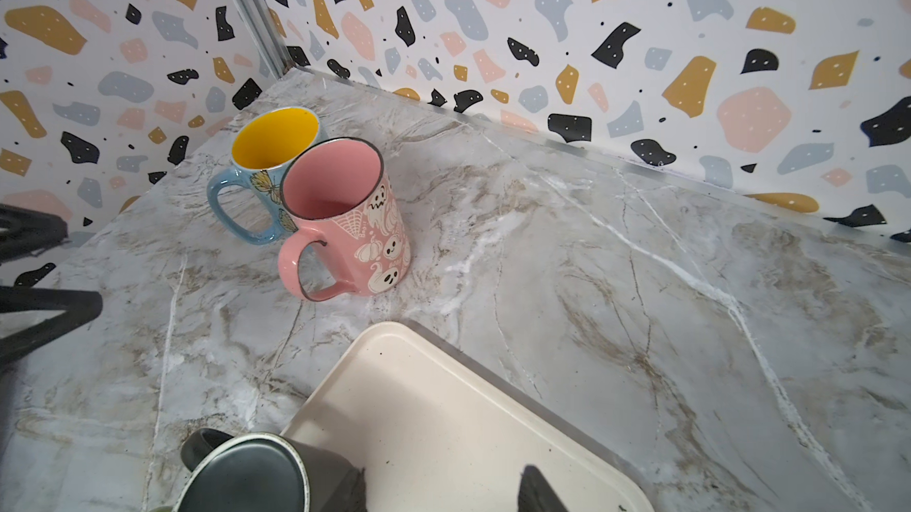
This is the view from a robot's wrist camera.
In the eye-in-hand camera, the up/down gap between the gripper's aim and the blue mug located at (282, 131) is 0.061 m up.
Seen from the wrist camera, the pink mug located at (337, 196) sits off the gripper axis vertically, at 0.010 m up.
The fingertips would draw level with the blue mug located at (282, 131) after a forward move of 0.318 m.
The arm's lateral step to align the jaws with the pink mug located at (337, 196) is 0.095 m left.
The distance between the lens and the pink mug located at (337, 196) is 0.332 m.
